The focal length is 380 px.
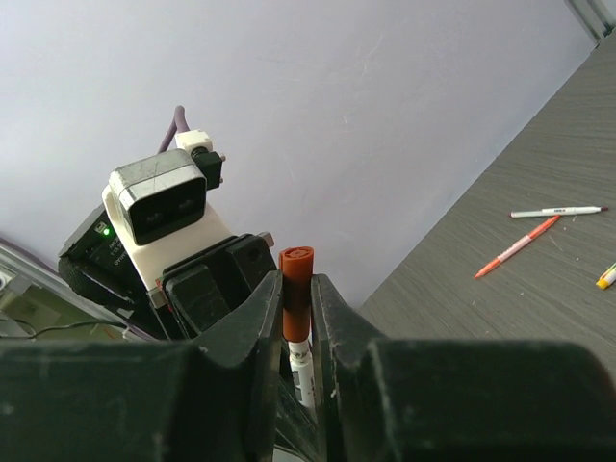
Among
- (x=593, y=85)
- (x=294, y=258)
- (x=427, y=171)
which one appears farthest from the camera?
(x=427, y=171)

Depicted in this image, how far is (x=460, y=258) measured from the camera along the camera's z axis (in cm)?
60.6

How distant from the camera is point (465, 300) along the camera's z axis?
0.542m

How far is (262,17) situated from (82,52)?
1.001ft

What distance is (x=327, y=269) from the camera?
797mm

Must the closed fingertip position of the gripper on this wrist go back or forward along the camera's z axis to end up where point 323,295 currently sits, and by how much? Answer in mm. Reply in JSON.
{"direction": "back", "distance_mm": 34}

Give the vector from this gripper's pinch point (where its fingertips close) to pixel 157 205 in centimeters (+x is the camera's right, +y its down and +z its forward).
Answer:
(-6.9, -3.3, 3.6)

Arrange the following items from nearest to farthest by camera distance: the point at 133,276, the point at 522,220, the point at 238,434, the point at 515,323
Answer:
the point at 238,434, the point at 133,276, the point at 515,323, the point at 522,220

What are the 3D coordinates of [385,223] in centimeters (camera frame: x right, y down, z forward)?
(17.0, -2.4, 78.0)

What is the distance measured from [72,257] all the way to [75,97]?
0.522 metres

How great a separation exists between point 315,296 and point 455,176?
732 millimetres

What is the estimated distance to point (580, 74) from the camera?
65.0 cm

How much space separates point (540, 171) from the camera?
0.580 metres

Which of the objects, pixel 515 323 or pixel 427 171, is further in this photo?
pixel 427 171

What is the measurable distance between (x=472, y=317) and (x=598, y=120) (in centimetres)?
34.8

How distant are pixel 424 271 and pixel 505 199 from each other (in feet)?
0.574

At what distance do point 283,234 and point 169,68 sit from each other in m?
0.361

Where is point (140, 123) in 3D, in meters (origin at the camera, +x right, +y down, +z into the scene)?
(-0.289, -0.198, 0.666)

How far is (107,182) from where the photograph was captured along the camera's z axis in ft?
2.264

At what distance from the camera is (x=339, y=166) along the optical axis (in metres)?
0.733

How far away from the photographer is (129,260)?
0.842 feet

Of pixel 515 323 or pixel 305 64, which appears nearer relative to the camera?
pixel 515 323

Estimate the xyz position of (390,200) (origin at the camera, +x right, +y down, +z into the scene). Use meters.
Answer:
(0.177, -0.070, 0.766)

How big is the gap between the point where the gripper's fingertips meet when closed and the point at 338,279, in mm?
667

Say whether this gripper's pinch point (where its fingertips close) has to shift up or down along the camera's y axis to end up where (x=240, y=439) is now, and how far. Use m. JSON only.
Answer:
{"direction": "down", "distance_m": 0.016}

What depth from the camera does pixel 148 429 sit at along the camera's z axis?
0.030 meters
